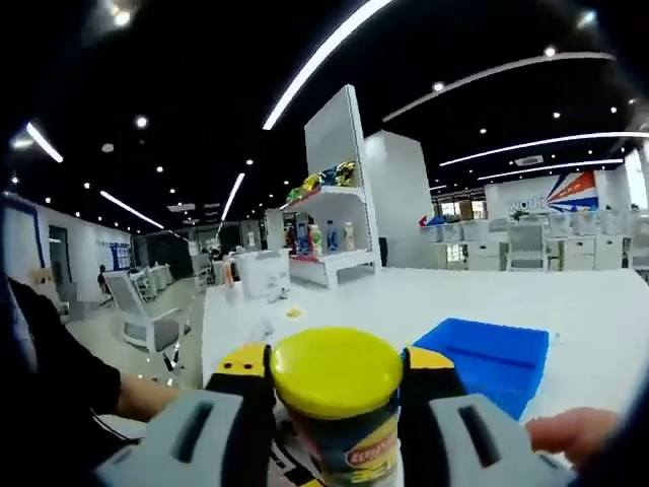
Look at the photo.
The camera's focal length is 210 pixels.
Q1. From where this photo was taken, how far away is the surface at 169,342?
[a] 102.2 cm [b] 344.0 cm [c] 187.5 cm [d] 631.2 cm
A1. a

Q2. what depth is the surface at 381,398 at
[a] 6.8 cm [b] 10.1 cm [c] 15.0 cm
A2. a

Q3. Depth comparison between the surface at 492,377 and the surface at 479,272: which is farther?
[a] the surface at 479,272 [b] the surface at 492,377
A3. a

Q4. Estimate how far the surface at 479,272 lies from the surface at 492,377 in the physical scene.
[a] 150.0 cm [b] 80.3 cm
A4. b

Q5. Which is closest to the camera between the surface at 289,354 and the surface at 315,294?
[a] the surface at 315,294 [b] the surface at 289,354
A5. b

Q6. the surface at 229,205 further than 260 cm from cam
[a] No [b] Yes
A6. b

